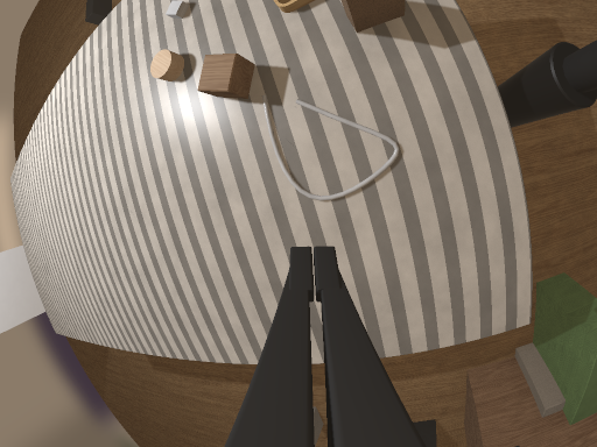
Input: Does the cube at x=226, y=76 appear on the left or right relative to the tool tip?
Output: left
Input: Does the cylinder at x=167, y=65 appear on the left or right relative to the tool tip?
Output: left
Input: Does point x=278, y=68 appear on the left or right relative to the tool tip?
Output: left
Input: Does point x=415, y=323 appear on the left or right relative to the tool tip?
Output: right
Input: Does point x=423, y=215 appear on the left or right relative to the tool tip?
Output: right
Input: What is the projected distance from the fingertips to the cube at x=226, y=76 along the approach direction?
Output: 231 millimeters
